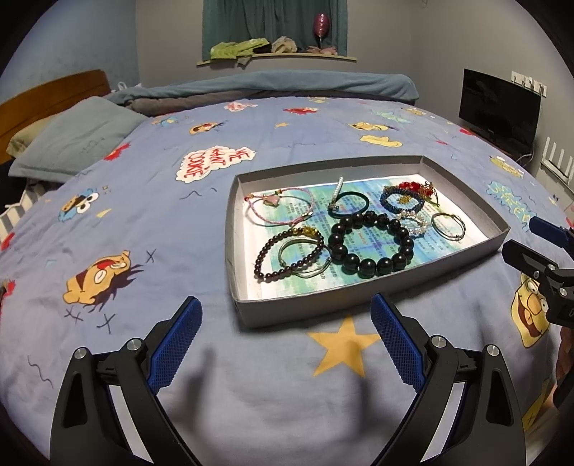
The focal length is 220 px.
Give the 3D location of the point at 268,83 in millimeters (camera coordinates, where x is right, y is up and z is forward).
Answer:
(-94, 793, 938)

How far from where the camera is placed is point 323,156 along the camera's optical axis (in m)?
0.367

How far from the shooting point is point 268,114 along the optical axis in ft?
2.173

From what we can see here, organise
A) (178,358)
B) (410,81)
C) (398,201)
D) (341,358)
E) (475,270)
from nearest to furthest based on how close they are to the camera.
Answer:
1. (178,358)
2. (341,358)
3. (475,270)
4. (398,201)
5. (410,81)

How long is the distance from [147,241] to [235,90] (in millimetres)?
1025

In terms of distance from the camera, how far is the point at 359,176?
296 millimetres

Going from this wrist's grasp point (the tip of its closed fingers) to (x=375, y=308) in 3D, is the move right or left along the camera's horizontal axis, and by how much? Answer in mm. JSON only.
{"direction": "right", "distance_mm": 47}

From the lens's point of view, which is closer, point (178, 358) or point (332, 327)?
point (178, 358)

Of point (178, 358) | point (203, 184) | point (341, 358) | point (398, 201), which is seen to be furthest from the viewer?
point (203, 184)

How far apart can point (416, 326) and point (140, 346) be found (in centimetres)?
11.3

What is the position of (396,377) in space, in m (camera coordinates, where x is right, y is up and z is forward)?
(0.077, -0.098, 0.117)

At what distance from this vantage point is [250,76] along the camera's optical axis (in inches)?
36.16

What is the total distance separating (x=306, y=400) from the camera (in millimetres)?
114

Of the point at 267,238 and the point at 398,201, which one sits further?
the point at 398,201

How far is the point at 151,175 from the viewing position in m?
0.359

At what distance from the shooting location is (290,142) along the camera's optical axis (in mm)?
433

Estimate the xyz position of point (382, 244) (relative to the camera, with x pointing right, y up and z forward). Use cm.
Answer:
(9.3, -0.7, 20.2)

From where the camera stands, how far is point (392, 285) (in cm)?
14.3

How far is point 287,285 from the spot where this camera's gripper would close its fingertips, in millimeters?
44

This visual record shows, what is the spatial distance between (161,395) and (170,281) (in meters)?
0.105

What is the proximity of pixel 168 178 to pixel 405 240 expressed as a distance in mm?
374

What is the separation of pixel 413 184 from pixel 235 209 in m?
0.241

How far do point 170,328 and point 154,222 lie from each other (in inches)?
8.71

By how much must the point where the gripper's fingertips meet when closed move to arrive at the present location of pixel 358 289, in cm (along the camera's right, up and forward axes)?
(4.6, 0.1, 0.5)

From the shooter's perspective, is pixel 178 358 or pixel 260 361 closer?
pixel 178 358

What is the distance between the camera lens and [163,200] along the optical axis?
29.0 centimetres

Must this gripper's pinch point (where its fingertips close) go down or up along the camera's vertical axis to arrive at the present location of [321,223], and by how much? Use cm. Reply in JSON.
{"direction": "up", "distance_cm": 4.9}
